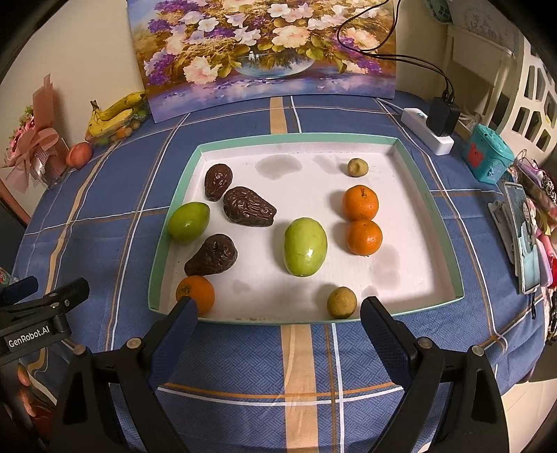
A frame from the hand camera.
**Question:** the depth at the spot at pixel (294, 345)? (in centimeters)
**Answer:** 16.4

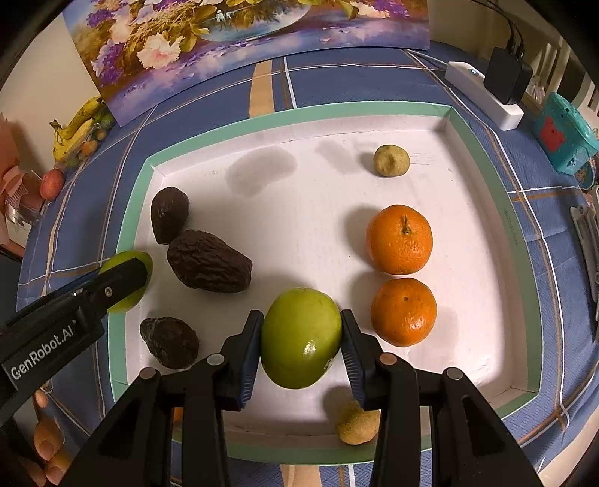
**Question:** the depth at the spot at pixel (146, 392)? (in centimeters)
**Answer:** 5.3

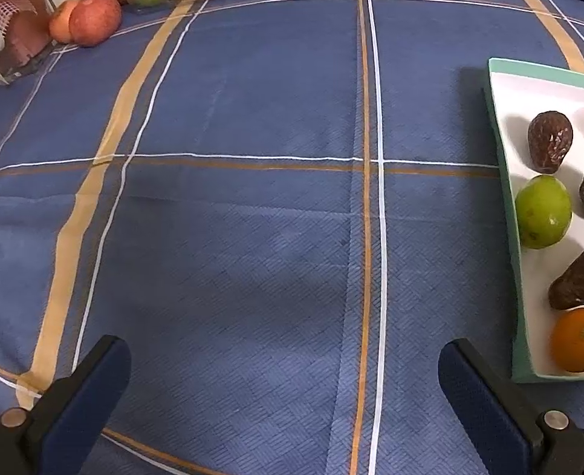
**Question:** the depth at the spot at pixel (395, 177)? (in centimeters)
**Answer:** 23.8

